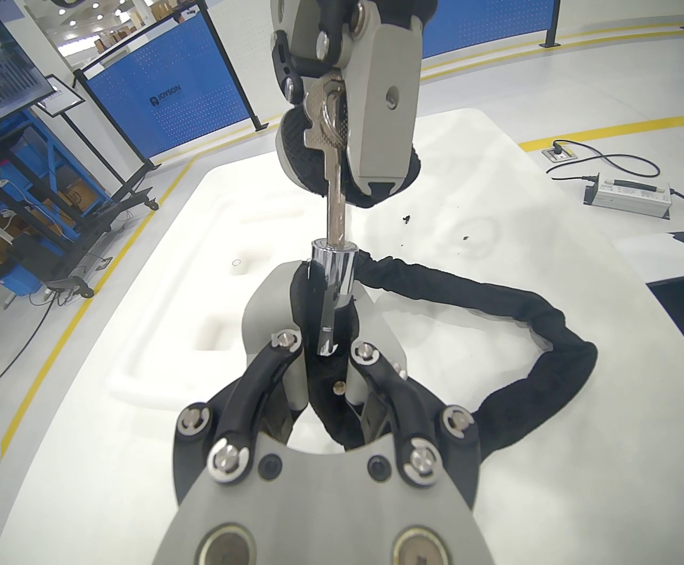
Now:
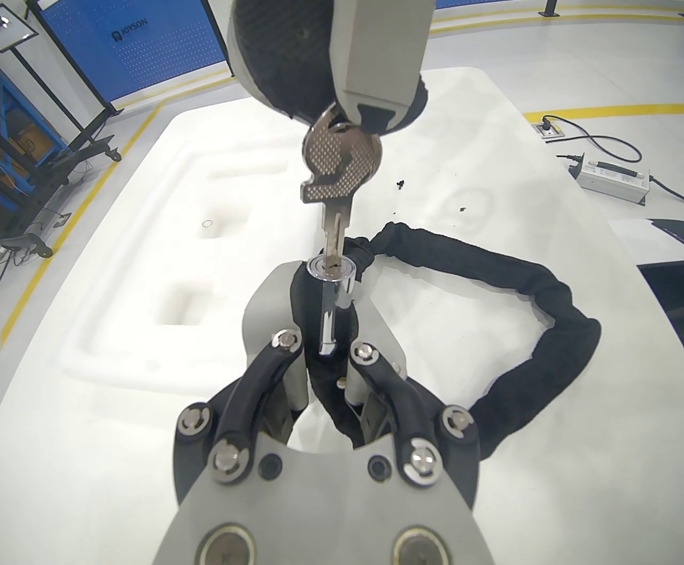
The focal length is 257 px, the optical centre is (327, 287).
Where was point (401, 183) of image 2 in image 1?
[407, 218]
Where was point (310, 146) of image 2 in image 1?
moved
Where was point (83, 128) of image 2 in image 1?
[125, 182]
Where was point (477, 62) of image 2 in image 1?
[482, 98]
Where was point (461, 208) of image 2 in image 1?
[465, 237]
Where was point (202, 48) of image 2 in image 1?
[229, 109]
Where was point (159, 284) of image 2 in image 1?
[195, 316]
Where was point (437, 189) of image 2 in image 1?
[441, 221]
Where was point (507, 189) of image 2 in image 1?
[508, 216]
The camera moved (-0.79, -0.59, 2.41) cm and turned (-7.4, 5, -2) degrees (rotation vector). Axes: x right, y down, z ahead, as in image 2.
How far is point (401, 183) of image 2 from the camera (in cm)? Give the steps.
In image 1: (407, 218)
Lens distortion: small
Corrected for the turn = (407, 218) rotated by (7.4, -5, 2) degrees = (389, 186)
Parallax in x = 389 - 401 = -12 px
Pixels from centre = 389 - 327 = 62 px
Depth = (focal length · move right - pixels from centre · move ahead) / parallax = (257 · (-0.79) - 62 · 2.41) / (-12) = (-203.03 - 149.42) / (-12) = -352.45 / (-12) = 29.4 cm
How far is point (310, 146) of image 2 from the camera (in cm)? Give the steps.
In image 1: it moved, so can't triangulate
Estimated depth ≈ 7.2 cm
